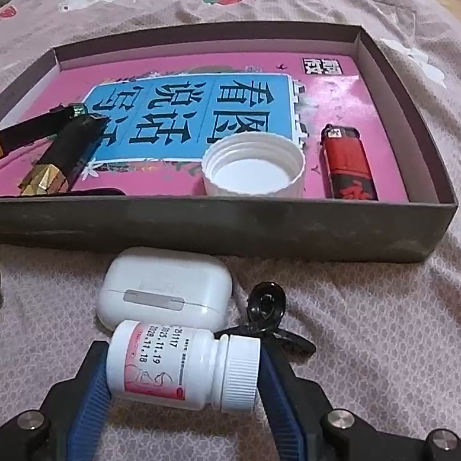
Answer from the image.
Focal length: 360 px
Q: What does the small white pill bottle located at 179,366 measure lengthwise? Write numbers in words.
A: five centimetres
Q: How far is the small white pill bottle located at 179,366 located from the black clip located at 268,300? Write numbers in words.
A: six centimetres
